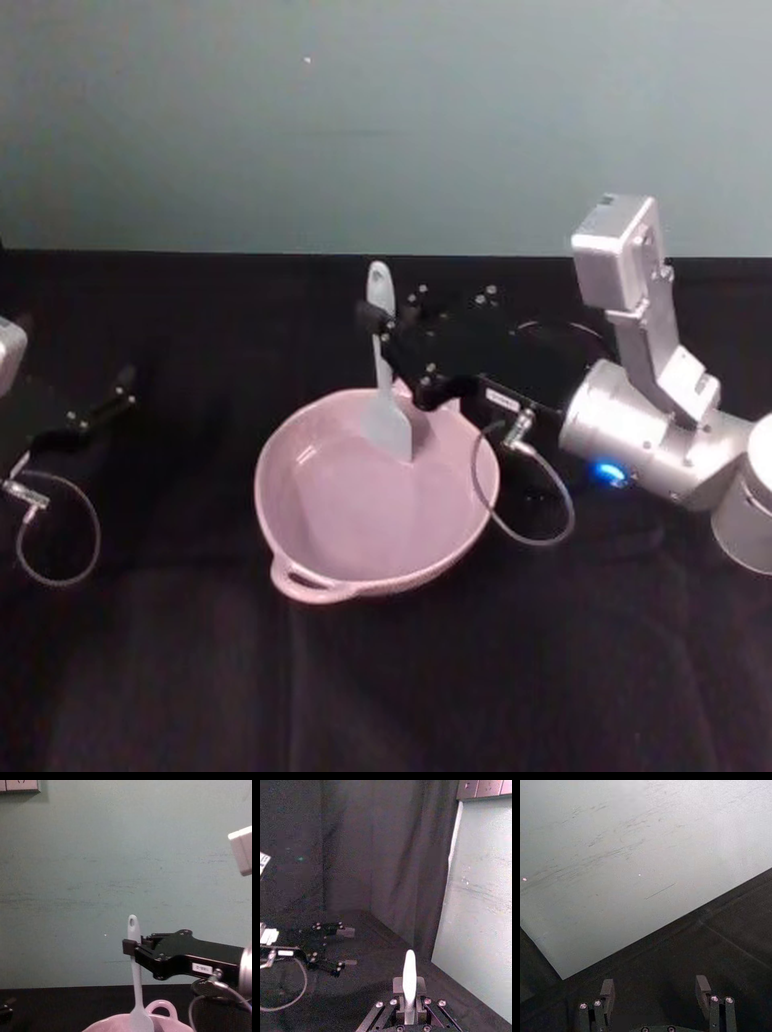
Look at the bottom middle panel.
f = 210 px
Input: Please report the distance between the lens and the surface at (315, 868). No need to be exact.
Output: 29 in
Input: How far does the surface at (464, 816) lie from the point of view of this shot? No need to be exact.
Output: 31 in
Input: Need depth of the surface at (467, 918) from the camera. No need to be exact.
Output: 31 in
Input: Does the surface at (301, 989) or the surface at (508, 824) sit farther from the camera?
Output: The surface at (508, 824)
Input: Give me the direct distance from the surface at (315, 868) to the surface at (342, 902). No need to be exact.
Output: 7 in
